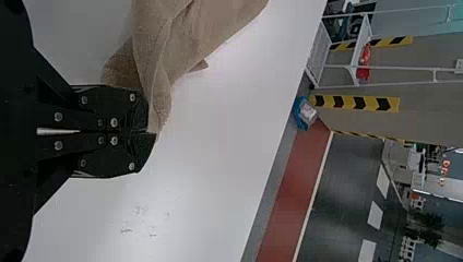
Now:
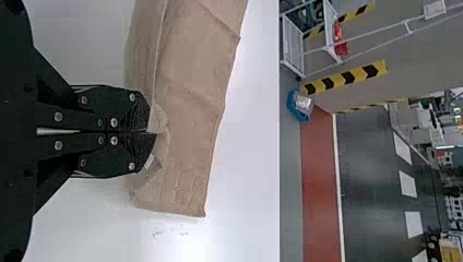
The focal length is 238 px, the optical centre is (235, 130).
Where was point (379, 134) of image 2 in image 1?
[367, 162]
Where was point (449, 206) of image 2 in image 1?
[403, 245]
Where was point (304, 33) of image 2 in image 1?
[332, 43]
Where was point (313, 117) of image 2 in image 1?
[313, 128]
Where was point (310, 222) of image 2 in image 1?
[275, 225]
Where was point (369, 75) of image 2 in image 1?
[380, 108]
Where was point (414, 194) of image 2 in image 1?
[377, 226]
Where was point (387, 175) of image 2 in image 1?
[361, 200]
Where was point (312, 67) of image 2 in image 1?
[329, 81]
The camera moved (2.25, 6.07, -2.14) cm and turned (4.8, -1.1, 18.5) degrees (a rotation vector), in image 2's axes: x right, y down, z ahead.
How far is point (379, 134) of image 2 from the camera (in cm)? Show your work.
In image 1: (367, 162)
Lens distortion: small
Without the rotation = (367, 162) rotated by (-4.8, 1.1, -18.5) degrees = (381, 137)
Disparity in y = 137 − 134 = 3 px, too small to triangulate
Estimated depth ≈ 487.2 cm
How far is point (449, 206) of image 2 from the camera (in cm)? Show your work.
In image 1: (403, 245)
Lens distortion: small
Without the rotation = (403, 245) rotated by (-4.8, 1.1, -18.5) degrees = (449, 208)
Disparity in y = 208 − 206 = 2 px, too small to triangulate
Estimated depth ≈ 1083.4 cm
